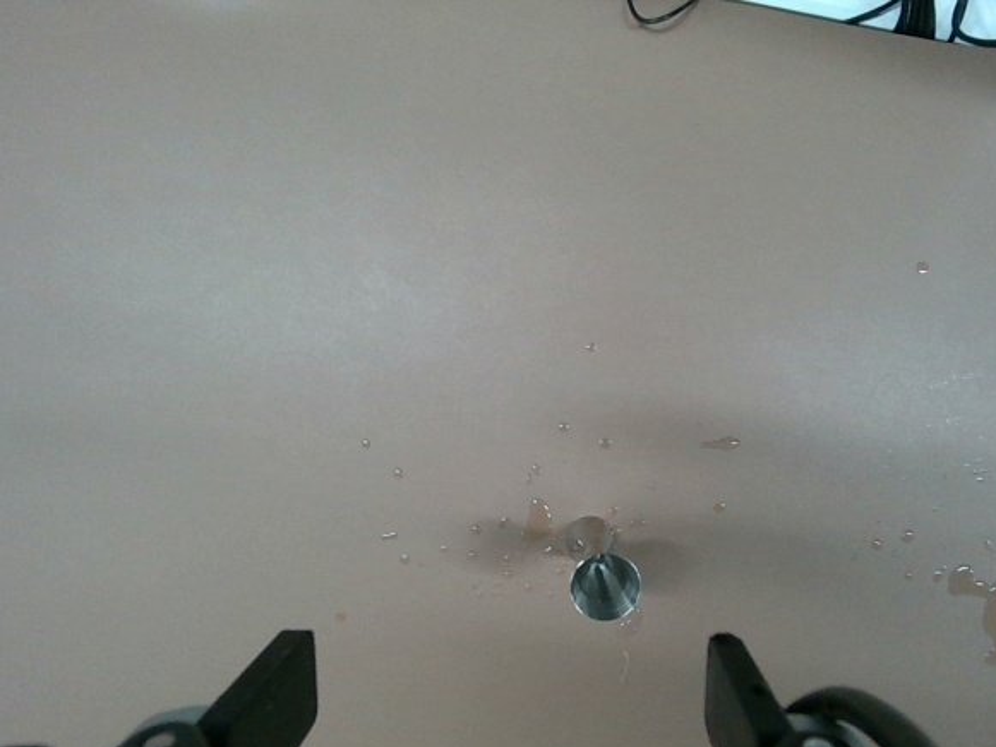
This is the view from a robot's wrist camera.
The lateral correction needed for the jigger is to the right.
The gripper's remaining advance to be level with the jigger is 0.284 m.
